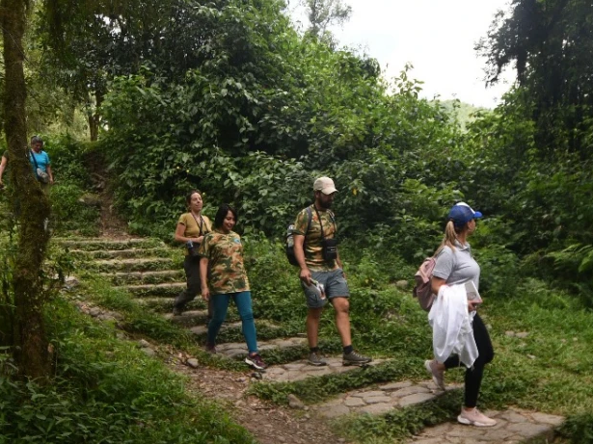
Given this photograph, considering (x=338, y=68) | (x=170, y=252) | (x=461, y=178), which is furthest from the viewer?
(x=338, y=68)

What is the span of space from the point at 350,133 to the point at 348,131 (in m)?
0.07

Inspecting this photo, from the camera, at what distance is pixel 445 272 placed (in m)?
5.15

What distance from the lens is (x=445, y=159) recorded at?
13561 mm

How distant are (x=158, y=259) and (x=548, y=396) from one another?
6149 mm

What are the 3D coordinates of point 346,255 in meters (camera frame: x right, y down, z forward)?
(0.89, 0.58, 10.99)

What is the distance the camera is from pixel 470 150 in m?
14.1

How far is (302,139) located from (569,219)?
225 inches

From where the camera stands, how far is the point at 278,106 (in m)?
14.1

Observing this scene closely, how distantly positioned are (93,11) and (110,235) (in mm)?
7854

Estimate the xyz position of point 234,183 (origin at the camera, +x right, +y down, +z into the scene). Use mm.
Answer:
(-1197, -770, 12649)

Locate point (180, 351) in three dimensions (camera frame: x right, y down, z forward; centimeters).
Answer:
(-122, 138, 695)

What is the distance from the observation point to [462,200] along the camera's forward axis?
12.6 meters

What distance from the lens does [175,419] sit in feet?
15.1

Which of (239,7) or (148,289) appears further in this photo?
(239,7)

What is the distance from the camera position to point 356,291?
345 inches

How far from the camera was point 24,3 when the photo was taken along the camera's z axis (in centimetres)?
476

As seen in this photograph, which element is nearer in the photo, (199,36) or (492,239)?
(492,239)

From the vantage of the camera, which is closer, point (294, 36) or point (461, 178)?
point (461, 178)

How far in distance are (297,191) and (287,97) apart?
3.17 m

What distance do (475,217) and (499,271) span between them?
5252mm

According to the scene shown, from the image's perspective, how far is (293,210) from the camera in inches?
461

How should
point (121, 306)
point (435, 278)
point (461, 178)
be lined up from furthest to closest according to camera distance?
point (461, 178), point (121, 306), point (435, 278)
